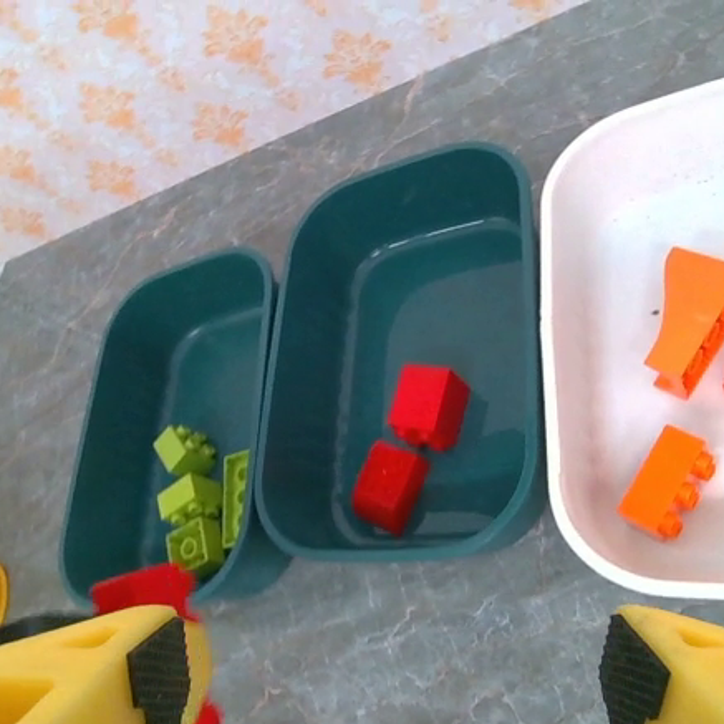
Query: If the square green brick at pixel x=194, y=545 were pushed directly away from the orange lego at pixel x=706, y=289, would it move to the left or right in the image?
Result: left
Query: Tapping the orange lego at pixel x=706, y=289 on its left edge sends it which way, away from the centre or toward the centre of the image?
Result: away from the centre
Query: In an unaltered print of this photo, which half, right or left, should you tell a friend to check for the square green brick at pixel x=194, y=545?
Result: left
